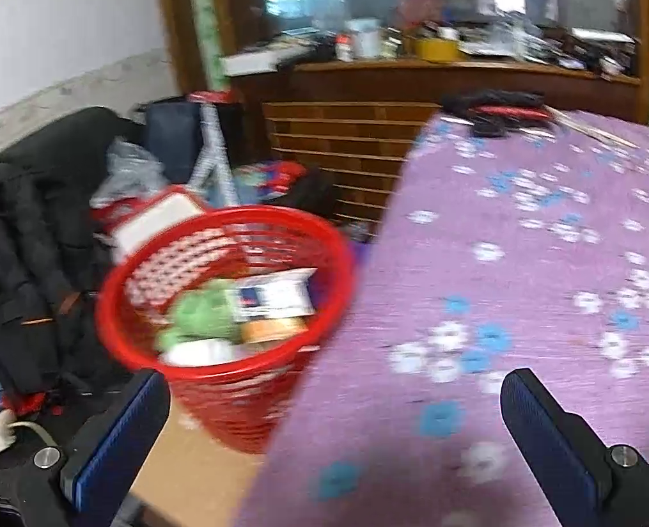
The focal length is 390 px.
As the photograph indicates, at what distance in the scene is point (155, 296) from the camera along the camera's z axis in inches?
13.56

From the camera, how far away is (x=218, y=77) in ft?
4.395

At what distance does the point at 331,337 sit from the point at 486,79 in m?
0.827

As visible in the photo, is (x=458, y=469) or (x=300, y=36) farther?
(x=300, y=36)

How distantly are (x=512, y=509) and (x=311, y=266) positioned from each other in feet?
0.872

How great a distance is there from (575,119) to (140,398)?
0.823m

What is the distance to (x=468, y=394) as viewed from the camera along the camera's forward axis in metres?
0.217

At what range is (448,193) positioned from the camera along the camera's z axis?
430mm

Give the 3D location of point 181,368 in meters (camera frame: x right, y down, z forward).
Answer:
(-0.089, 0.065, 0.226)

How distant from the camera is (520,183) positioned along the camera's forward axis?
0.433m

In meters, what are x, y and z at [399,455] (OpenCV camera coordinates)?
(0.040, 0.104, 0.192)

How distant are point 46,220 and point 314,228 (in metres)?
0.598

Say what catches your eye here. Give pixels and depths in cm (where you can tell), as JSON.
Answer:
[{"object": "black backpack", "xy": [18, 267], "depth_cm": 59.7}, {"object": "wooden counter", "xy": [434, 68], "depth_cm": 85.2}, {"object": "red mesh basket", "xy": [224, 395]}, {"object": "green crumpled wad", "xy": [201, 314], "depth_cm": 33.4}, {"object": "small printed box", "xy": [274, 296], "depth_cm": 35.5}]

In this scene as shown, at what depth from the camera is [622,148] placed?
511 mm

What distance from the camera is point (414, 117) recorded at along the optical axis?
3.100 ft

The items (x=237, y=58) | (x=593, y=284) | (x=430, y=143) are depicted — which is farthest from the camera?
(x=237, y=58)

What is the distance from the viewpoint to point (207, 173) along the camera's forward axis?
968mm

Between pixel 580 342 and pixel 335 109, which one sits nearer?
pixel 580 342
